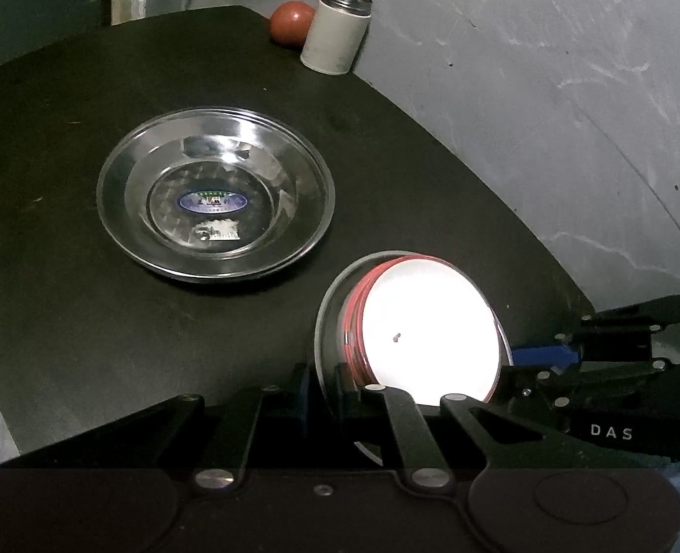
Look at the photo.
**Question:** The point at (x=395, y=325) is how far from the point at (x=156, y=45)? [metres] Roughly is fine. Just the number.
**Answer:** 0.44

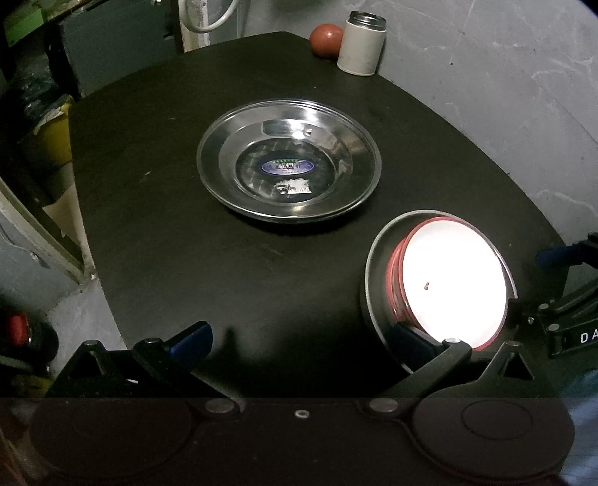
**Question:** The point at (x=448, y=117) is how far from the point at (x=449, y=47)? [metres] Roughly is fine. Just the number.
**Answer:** 0.12

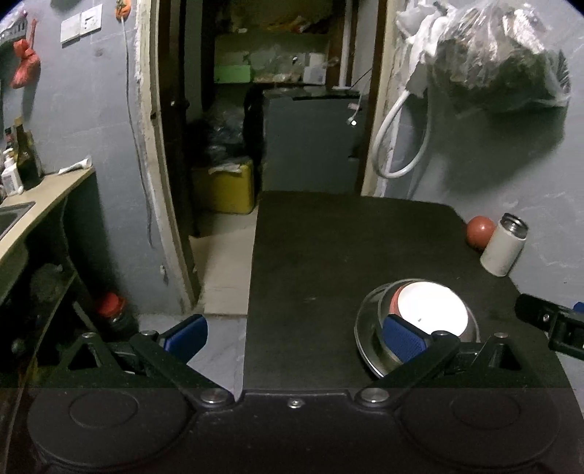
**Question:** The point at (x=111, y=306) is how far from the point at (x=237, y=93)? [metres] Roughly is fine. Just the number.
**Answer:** 1.56

